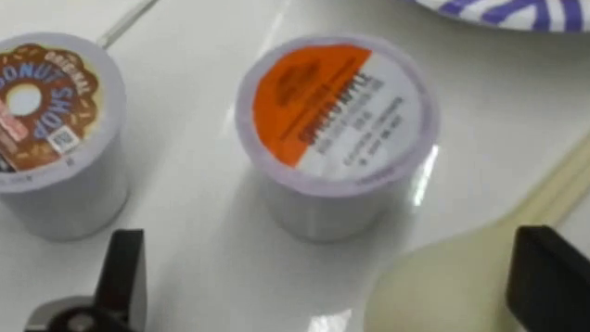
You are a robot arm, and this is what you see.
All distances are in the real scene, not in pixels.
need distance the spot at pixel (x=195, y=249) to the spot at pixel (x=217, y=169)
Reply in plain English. My estimate is 2.8 centimetres.
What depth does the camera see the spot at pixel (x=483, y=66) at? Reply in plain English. About 23.7 centimetres from the camera.
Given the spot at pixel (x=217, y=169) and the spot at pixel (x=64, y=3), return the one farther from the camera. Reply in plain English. Looks like the spot at pixel (x=64, y=3).
